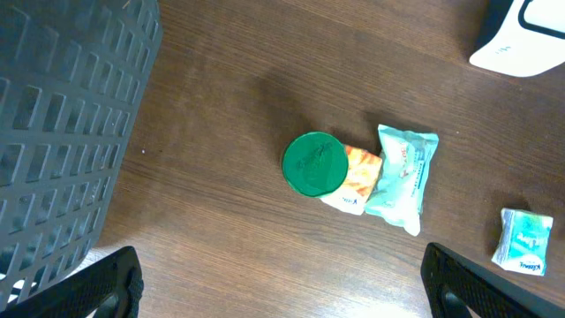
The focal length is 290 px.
To be in line with the white scanner, the fingertips should slide 0.265 m right.
Measured against the claw, the teal tissue packet at <409, 146> lies right.
In the left-right direction, the green-lidded jar is displaced from the claw by 0.031 m right.
Seen from the wrist camera, the white scanner sits off the gripper axis vertically, at 0.050 m up.
